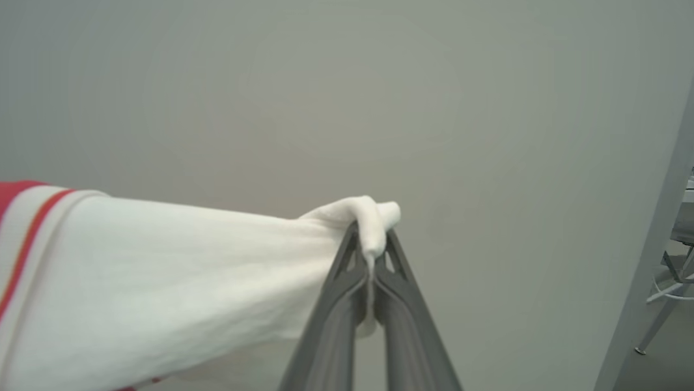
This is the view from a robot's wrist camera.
What is the depth value of the spot at pixel 331,93 in cm? Round it.
35

Please determine how far apart the spot at pixel 516,286 and the spot at pixel 648,175 are. Give it in cm. Round it.
19

Estimate the distance from the camera to the spot at pixel 403,57. Give it in cm. Round it.
33

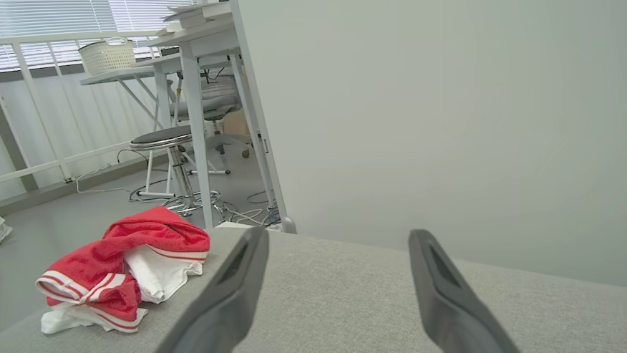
What is the depth value of the spot at pixel 303,280 in cm? Round it.
41

Please determine how far apart the spot at pixel 615,66 and the spot at pixel 426,253 are. Give it in cm. Round it.
50

Estimate the distance from the camera to the spot at pixel 63,9. Give it in cm. Round it.
271

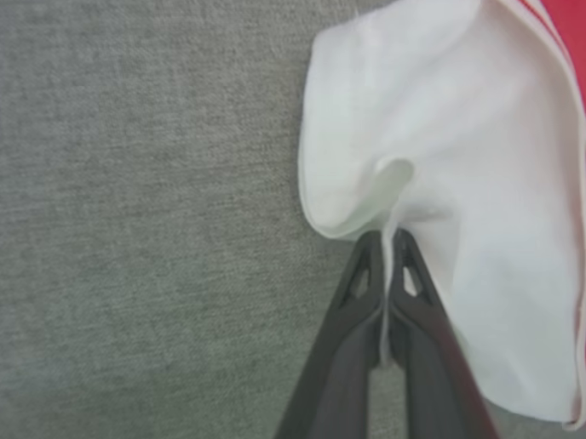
What is the depth value of the spot at pixel 53,114 in cm? Round it.
11

Please determine how far apart the spot at pixel 53,114 and the spot at pixel 483,372 are. Give it in cm. Round it.
14

Estimate the distance from the camera to the spot at pixel 177,178. Give it in cm. Round it.
12

